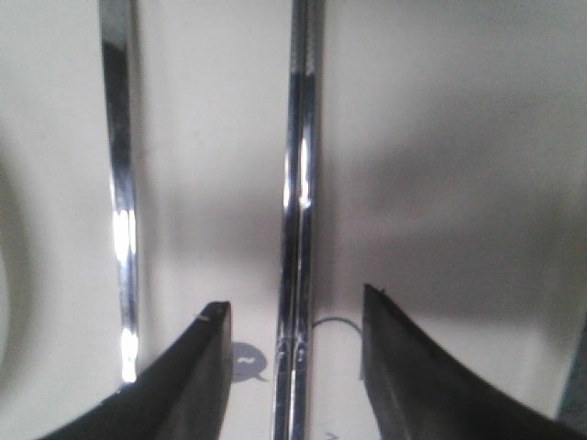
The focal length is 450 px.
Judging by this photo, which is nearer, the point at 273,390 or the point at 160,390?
the point at 160,390

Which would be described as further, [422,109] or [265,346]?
[265,346]

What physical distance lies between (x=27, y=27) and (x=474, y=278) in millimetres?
158

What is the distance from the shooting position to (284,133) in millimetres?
139

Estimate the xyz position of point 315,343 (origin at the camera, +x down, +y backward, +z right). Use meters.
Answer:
(0.047, -0.158, 0.009)

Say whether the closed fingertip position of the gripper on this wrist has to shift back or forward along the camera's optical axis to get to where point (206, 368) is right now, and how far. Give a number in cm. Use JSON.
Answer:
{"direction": "back", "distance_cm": 2.8}

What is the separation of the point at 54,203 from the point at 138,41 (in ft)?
0.196

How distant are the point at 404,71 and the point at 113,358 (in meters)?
0.139

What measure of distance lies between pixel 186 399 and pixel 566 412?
148mm

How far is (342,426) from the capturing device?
0.166 metres

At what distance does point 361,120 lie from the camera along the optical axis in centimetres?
13.6

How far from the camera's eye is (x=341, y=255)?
149 millimetres

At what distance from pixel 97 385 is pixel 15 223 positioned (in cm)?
6.6

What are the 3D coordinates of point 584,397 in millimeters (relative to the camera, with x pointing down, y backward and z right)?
(65, -157, 102)

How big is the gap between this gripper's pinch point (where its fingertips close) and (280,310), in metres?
0.038

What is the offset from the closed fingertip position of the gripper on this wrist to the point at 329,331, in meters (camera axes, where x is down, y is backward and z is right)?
(0.010, -0.040, 0.011)

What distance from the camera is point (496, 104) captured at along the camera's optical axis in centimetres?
13.2

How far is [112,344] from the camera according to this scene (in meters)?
0.163

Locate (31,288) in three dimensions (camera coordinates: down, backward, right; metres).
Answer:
(0.028, -0.159, -0.090)

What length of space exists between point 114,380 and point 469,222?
0.136 m

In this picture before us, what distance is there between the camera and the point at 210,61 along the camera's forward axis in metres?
0.135

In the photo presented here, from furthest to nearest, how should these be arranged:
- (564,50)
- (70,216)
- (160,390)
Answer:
(70,216), (564,50), (160,390)

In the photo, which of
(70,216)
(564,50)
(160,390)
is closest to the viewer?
(160,390)

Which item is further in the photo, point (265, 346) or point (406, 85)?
point (265, 346)

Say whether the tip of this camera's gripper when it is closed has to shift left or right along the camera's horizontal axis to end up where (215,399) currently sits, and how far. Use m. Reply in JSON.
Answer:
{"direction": "left", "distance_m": 0.019}

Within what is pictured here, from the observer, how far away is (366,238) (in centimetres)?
14.6

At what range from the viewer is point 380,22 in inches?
5.03
